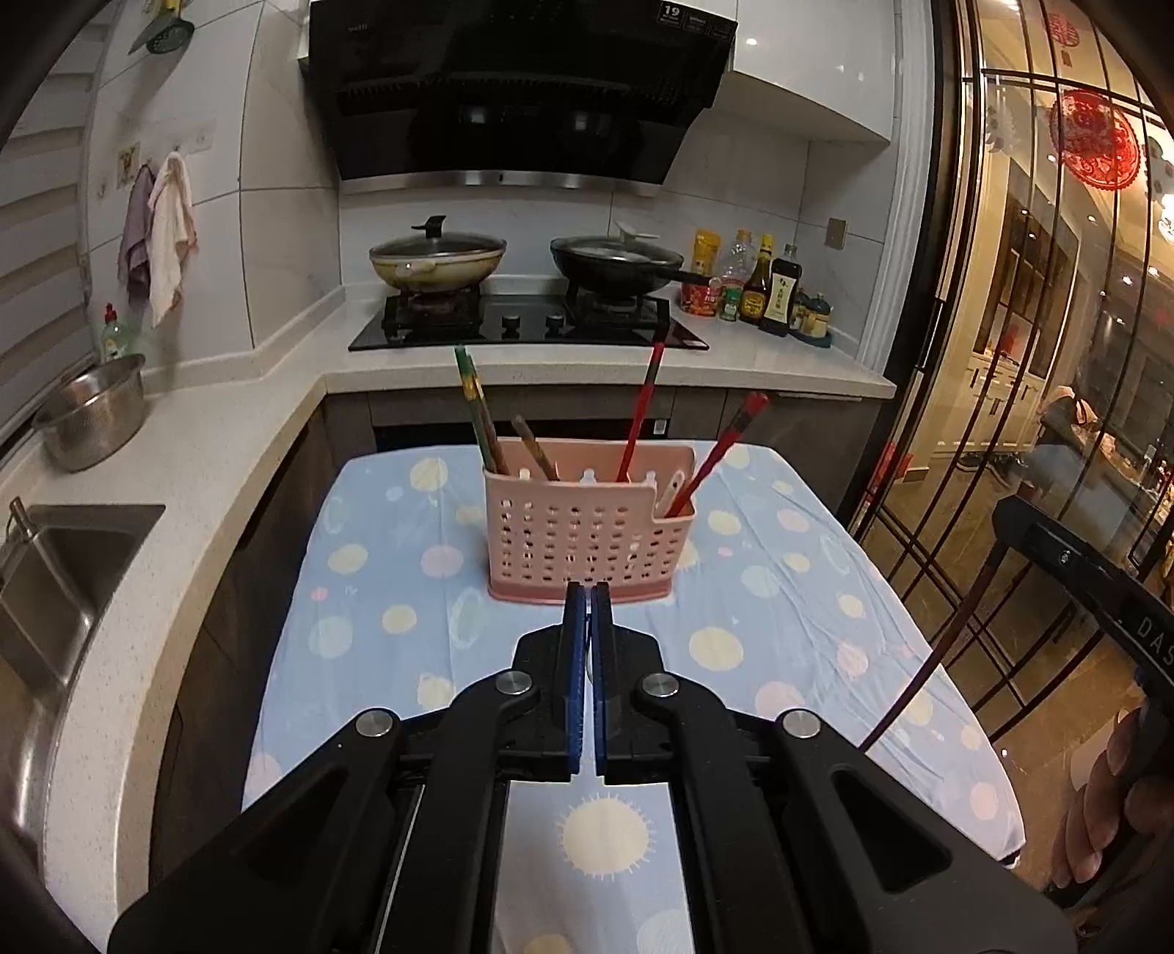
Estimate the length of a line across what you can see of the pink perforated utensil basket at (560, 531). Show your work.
Actual size ≈ 17.7 cm
Opposite edges: (486, 520), (692, 520)
Size in pixels = 692 - 486 = 206 px
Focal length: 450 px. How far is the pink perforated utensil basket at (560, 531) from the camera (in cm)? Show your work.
Distance from the camera = focal length * actual size / size in pixels = 450 * 17.7 / 206 = 38.7 cm
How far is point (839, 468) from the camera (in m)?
1.124
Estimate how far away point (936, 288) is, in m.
0.848
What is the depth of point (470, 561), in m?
0.453
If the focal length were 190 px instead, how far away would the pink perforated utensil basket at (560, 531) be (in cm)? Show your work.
Distance from the camera = focal length * actual size / size in pixels = 190 * 17.7 / 206 = 16.3 cm
